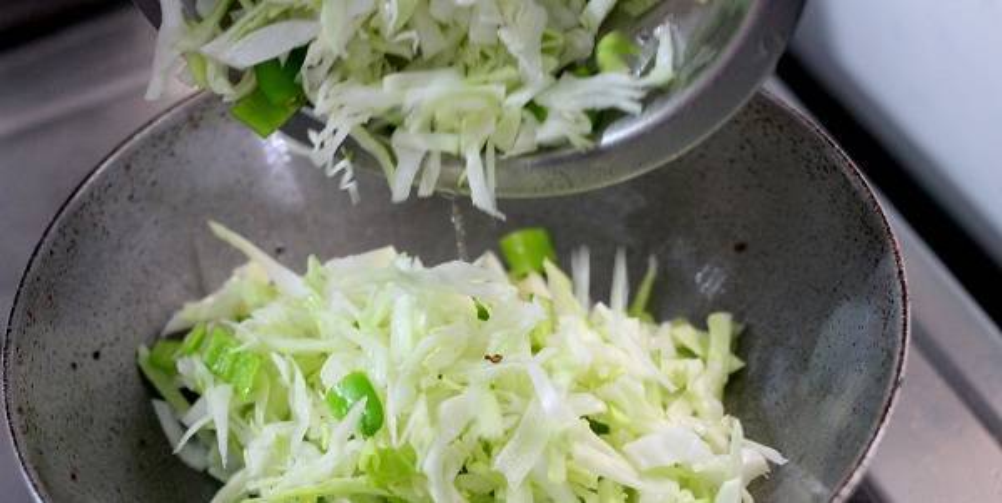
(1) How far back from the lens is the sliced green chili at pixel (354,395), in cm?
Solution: I'd say 65.5 cm.
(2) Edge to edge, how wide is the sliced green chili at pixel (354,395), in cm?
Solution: The sliced green chili at pixel (354,395): about 1.7 cm.
